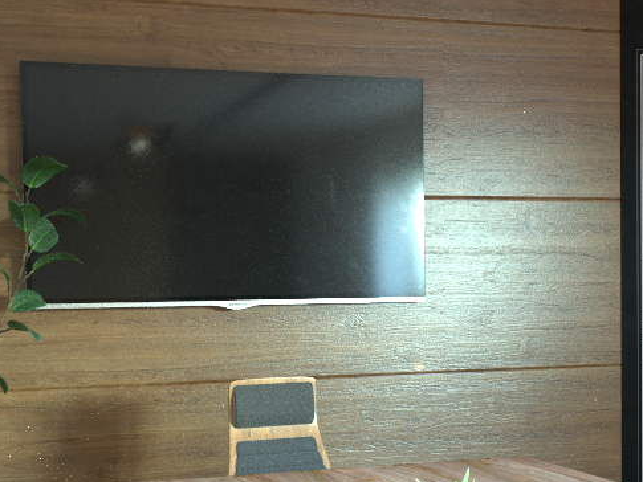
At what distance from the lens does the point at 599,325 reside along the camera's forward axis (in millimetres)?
6553

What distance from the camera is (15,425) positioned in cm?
557

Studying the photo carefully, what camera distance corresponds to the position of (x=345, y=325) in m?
6.09

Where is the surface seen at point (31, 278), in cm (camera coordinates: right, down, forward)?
(-136, 18, 555)

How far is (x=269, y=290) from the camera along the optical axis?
233 inches

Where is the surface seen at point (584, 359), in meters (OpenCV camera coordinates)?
(1.47, 0.66, 6.51)

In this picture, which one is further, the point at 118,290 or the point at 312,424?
the point at 118,290

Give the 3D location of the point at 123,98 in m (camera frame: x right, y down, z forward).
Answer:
(-0.94, -0.68, 5.72)

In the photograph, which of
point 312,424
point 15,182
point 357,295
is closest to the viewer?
point 312,424

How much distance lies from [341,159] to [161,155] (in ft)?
3.03

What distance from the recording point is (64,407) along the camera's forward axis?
5642 millimetres

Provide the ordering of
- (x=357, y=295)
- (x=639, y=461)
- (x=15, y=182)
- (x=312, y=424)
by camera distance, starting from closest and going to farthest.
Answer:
(x=312, y=424)
(x=15, y=182)
(x=357, y=295)
(x=639, y=461)

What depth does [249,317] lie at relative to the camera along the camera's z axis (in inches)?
234

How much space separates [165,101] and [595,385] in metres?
2.84

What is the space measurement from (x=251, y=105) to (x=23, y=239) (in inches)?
50.7

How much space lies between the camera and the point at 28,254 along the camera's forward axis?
5.35 m

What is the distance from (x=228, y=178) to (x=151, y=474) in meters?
1.52

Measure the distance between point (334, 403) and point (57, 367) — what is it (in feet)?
4.65

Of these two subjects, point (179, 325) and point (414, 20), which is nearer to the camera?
point (179, 325)

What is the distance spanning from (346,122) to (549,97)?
1220 mm

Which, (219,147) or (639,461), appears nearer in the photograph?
(219,147)

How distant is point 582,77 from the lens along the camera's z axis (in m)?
6.57

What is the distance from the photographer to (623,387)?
6.70 meters
